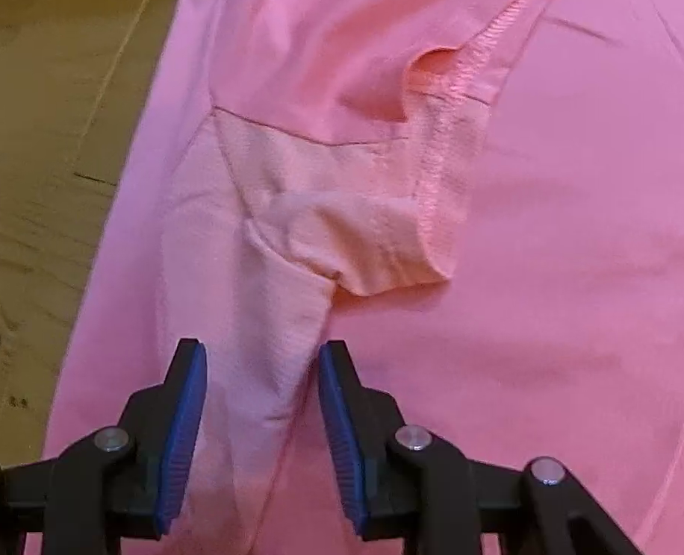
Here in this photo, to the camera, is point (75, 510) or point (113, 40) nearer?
point (75, 510)

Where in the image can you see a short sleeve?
(379, 213)

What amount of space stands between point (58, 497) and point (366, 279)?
81 mm

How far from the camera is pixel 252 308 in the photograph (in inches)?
4.41

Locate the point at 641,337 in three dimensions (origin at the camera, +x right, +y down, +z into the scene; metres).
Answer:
(0.072, 0.016, 0.093)

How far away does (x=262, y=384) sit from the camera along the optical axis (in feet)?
0.364

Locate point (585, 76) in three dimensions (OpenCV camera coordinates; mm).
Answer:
(69, -52, 105)

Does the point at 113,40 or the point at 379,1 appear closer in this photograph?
the point at 379,1

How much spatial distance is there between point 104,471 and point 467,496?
60 mm

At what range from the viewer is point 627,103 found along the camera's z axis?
100 mm

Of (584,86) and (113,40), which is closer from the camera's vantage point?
(584,86)

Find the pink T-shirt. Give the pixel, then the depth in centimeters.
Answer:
(596, 183), 10.1 centimeters

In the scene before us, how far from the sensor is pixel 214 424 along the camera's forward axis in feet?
0.370

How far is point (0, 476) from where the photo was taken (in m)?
0.059

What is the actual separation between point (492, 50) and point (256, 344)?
10.1cm

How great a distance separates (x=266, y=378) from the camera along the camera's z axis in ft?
0.364

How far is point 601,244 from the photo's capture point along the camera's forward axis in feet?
0.324

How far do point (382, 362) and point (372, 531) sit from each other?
0.046 m

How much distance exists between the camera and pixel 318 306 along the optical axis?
0.362 ft
